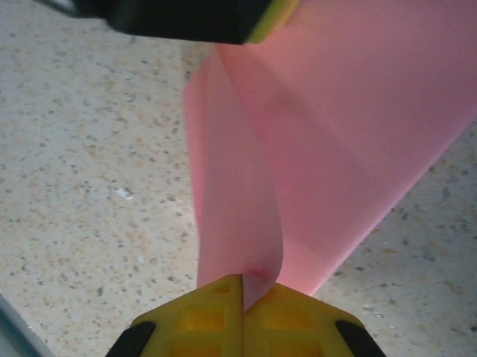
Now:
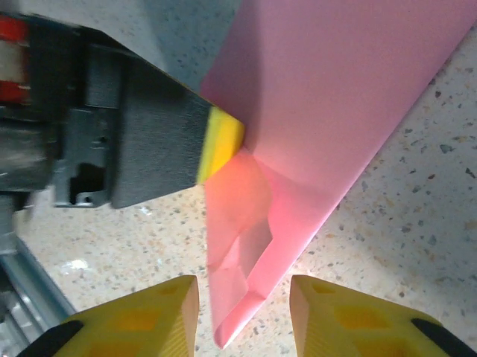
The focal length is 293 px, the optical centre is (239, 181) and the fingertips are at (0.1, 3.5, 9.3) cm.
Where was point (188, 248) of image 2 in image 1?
[184, 247]
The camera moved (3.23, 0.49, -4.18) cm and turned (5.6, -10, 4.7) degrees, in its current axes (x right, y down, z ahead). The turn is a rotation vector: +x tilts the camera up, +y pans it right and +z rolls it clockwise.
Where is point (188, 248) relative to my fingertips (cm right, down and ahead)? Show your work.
Match in image 1: (184, 247)
Lens distortion: small
Without the rotation = (184, 247) rotated by (-5.6, 10, -4.7) degrees = (242, 279)
Shift in x = 242 − 188 = 54 px
Pixels from centre = 242 − 239 = 3 px
Depth = (focal length × move right − pixels from centre × move ahead) ÷ shift = (293 × 3.23 − 3 × (-4.18)) ÷ 54 = (946.39 − (-12.54)) ÷ 54 = 958.93 ÷ 54 = 17.8 cm
Right of the camera = (x − centre x) × depth ÷ focal length = (188 − 239) × 17.8 ÷ 293 = -3.1 cm
Down from the camera = (y − centre y) × depth ÷ focal length = (248 − 181) × 17.8 ÷ 293 = 4.1 cm
From the fingertips = (right, down, depth) − fingertips = (-3.1, 4.1, 17.8) − (0.1, 3.5, 9.3) = (-3.2, 0.6, 8.5) cm
Between the fingers? no
